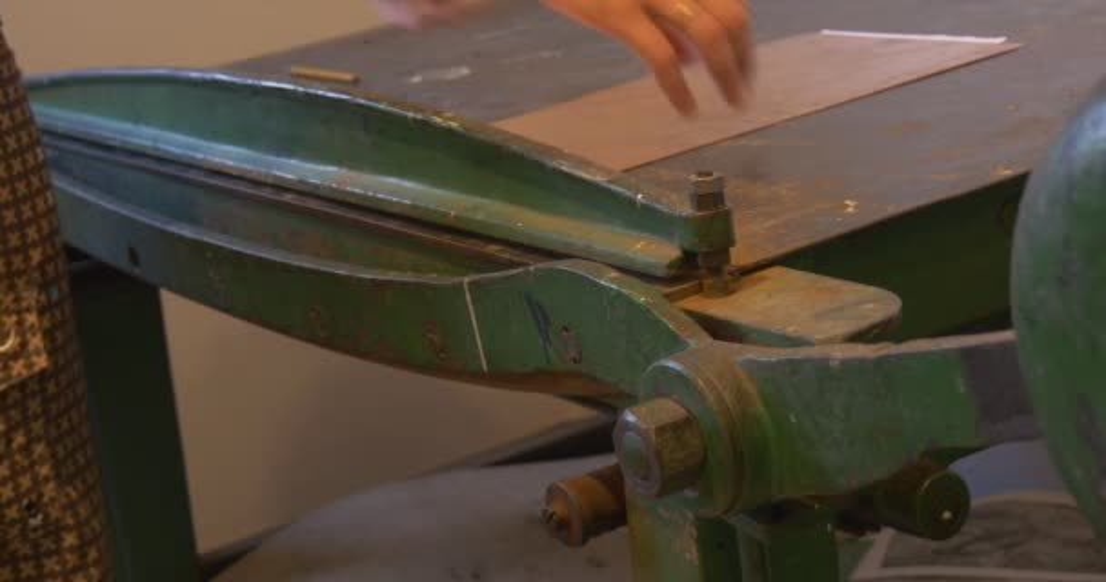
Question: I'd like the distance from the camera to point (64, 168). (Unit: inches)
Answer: 88.8in.

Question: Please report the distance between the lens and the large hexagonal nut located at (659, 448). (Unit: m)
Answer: 1.398m.

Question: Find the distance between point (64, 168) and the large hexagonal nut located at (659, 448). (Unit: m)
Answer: 1.023m.

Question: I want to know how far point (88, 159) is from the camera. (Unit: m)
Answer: 2.214m.

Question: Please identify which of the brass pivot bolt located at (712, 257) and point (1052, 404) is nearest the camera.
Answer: Point (1052, 404).

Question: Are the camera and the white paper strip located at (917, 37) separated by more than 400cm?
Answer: No.

